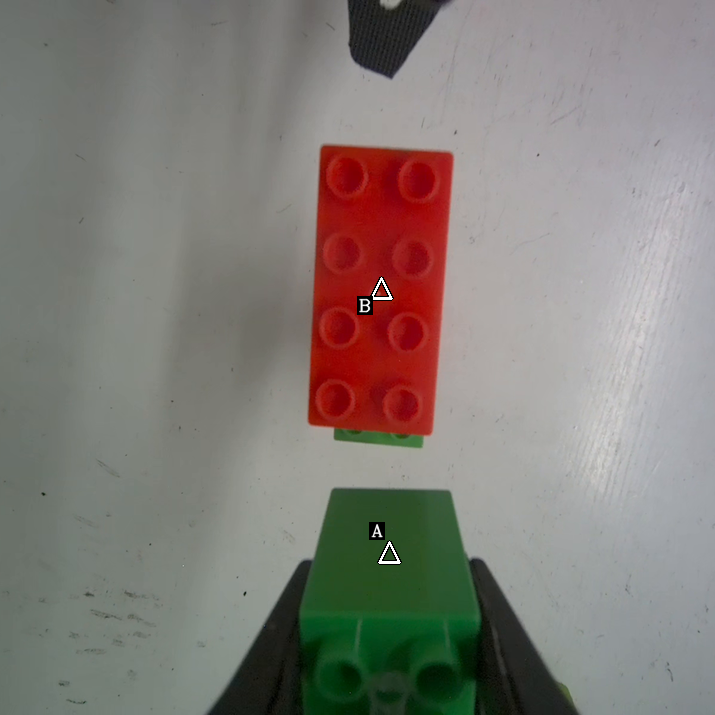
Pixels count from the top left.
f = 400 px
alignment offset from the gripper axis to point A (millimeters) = left 1, then up 13
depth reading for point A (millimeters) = 87
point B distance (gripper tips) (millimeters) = 65
